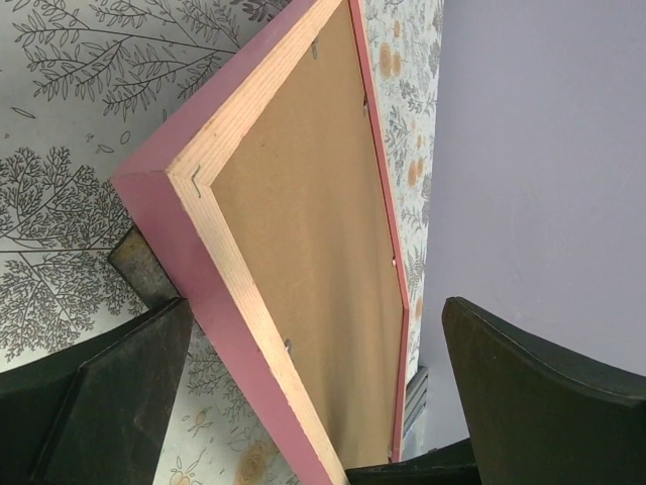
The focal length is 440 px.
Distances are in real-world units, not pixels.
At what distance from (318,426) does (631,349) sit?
26.94 inches

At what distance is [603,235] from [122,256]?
746 millimetres

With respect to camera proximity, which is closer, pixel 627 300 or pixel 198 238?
pixel 198 238

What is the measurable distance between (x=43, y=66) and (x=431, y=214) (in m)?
0.689

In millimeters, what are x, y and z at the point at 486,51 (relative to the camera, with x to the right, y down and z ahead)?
(273, -320, 723)

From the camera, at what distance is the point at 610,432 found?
0.063m

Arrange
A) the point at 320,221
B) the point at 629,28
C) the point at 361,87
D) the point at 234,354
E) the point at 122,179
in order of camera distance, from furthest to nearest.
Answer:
1. the point at 629,28
2. the point at 361,87
3. the point at 320,221
4. the point at 234,354
5. the point at 122,179

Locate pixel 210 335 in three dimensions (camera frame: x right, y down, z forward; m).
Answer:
(-0.042, 0.035, 0.160)

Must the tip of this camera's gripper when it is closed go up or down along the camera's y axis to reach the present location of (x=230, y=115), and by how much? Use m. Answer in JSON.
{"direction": "up", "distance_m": 0.064}

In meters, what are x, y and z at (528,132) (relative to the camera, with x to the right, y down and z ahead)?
(0.337, -0.180, 0.709)

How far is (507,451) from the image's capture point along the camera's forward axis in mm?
98

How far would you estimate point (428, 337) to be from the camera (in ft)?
2.719

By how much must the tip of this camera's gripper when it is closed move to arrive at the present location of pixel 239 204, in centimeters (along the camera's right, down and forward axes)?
(-2.9, -3.4, 1.2)

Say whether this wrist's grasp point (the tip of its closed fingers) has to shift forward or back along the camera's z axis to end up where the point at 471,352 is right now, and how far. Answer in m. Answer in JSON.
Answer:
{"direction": "back", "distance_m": 0.028}

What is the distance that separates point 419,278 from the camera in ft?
2.387

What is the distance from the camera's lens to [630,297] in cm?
67.3

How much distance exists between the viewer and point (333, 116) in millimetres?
300

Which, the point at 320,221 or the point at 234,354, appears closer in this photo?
the point at 234,354

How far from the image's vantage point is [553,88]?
68.6cm

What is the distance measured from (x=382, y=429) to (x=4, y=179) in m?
0.363

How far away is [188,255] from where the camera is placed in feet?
0.442

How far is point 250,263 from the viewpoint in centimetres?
17.0

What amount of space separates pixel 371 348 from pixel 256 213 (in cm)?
24.6

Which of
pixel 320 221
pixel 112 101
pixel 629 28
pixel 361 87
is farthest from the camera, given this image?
pixel 629 28

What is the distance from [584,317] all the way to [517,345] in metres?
0.729

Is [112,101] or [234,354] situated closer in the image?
[234,354]

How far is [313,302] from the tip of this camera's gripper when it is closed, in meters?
0.097
